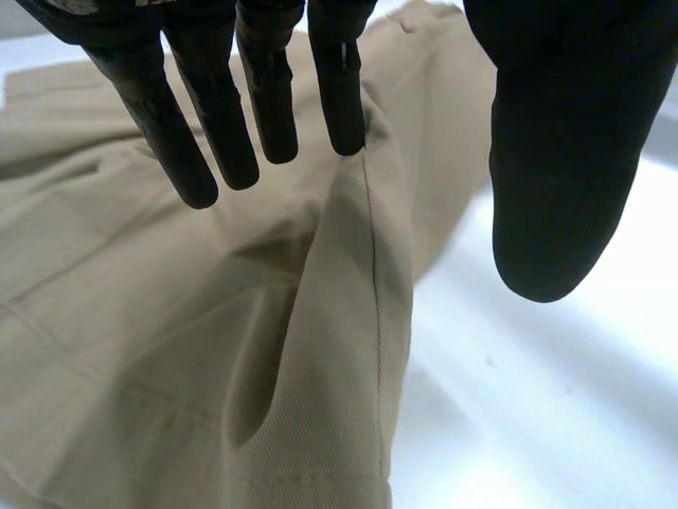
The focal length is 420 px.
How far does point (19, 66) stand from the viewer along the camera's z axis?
53.8 centimetres

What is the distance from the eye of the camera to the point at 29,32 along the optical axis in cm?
61.7

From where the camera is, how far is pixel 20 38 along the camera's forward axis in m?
0.613
